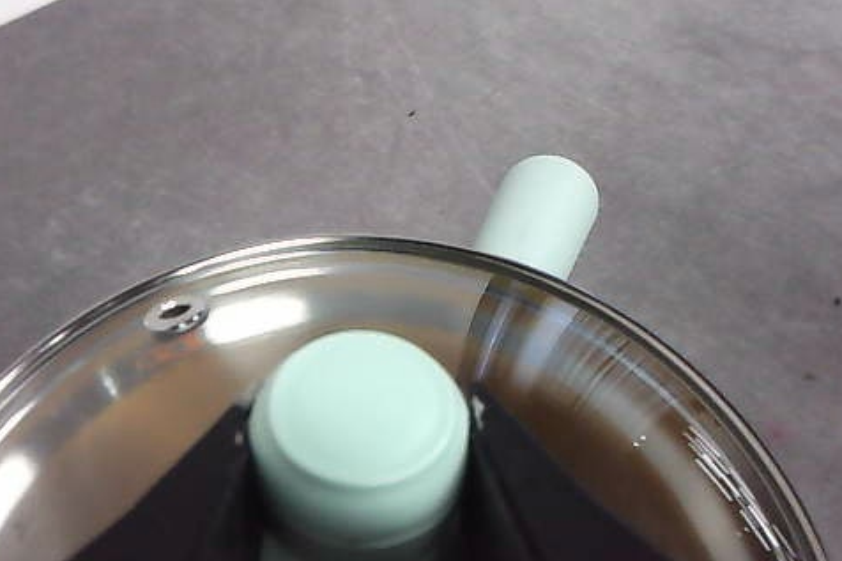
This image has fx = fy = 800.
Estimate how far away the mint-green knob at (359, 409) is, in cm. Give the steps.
Physical span ≈ 3.0 cm
Opposite edges: (359, 331), (359, 545)
Span in pixels = 545 − 331 = 214 px
Depth = focal length × physical span ÷ span in pixels = 800 × 3.0 ÷ 214 = 11.2 cm
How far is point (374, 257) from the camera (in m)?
0.189
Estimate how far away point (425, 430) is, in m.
0.107
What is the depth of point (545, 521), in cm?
8.2
